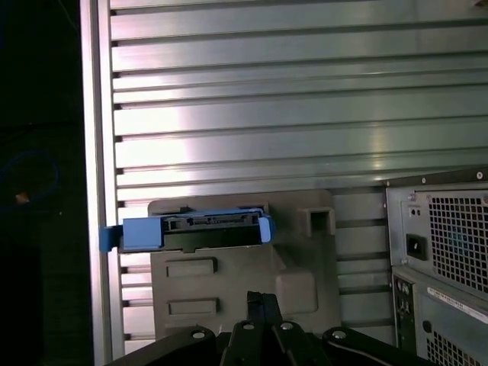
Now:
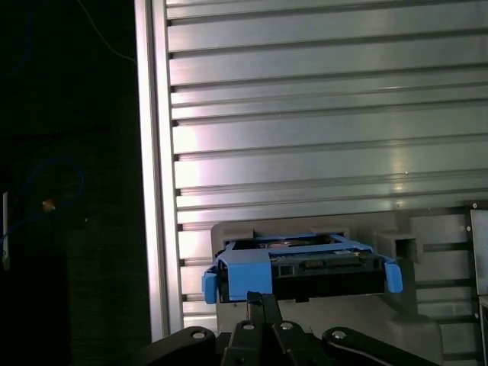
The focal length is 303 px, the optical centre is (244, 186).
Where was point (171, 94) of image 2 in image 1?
[113, 80]
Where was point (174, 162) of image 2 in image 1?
[115, 142]
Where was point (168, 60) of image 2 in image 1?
[111, 48]
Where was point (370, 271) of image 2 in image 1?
[249, 226]
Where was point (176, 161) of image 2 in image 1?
[117, 142]
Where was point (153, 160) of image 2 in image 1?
[95, 141]
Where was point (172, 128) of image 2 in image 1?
[114, 111]
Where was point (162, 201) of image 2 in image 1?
[104, 180]
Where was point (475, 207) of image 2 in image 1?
[388, 185]
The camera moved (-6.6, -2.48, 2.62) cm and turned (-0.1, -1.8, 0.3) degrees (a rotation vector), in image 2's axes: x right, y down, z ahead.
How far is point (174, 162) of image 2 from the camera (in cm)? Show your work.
Match in image 1: (115, 142)
Lens distortion: small
Without the rotation = (115, 142) rotated by (0.1, 1.8, -0.3) degrees = (126, 143)
Disparity in x = 126 - 174 = -48 px
Pixels from centre = 126 - 244 = -118 px
Depth = (focal length * move right - pixels from centre * move ahead) / disparity = (303 * (-6.6) - (-118) * 2.62) / (-48) = (-1999.8 - (-309.16)) / (-48) = -1690.64 / (-48) = 35.2 cm
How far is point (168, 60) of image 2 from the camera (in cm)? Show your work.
Match in image 1: (111, 48)
Lens distortion: small
Without the rotation = (111, 48) rotated by (0.1, 1.8, -0.3) degrees = (121, 50)
Disparity in x = 121 - 168 = -47 px
Pixels from centre = 121 - 244 = -123 px
Depth = (focal length * move right - pixels from centre * move ahead) / disparity = (303 * (-6.6) - (-123) * 2.62) / (-47) = (-1999.8 - (-322.26)) / (-47) = -1677.54 / (-47) = 35.7 cm
